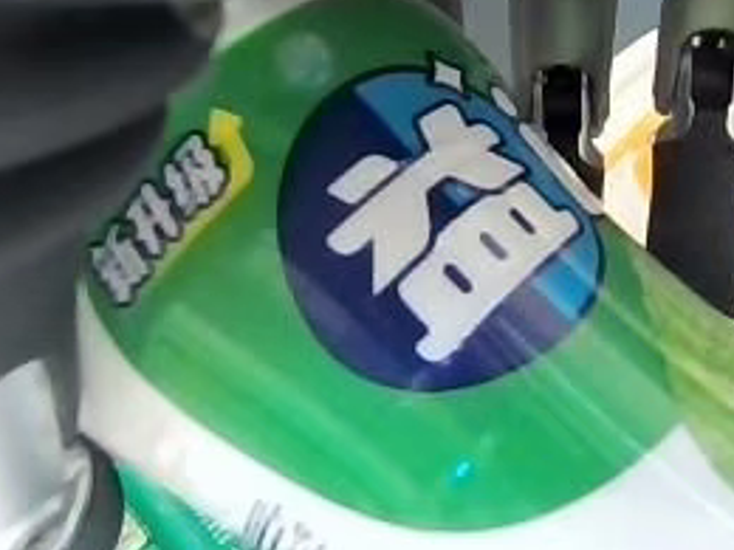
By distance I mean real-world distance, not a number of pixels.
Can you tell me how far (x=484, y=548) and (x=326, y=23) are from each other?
4.6cm

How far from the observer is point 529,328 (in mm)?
73

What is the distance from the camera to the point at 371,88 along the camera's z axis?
78 mm

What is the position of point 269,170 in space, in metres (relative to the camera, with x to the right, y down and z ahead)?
(-0.008, -0.009, 0.077)

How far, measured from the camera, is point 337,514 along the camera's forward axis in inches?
2.94

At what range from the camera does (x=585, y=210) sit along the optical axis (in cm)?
7.9

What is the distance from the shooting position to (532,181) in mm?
78

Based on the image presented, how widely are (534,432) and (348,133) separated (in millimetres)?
29

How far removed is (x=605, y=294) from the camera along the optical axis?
0.074 m

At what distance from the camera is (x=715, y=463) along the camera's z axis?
0.071 m

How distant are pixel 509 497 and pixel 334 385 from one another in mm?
16

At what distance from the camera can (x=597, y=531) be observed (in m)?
0.071

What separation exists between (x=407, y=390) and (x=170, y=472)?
22mm

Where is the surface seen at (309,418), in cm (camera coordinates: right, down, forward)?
(-0.4, 1.1, 7.5)

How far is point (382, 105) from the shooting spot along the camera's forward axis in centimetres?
7.7

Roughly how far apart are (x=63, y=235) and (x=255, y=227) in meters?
0.016

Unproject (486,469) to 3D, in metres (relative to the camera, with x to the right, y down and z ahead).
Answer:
(0.010, 0.015, 0.071)
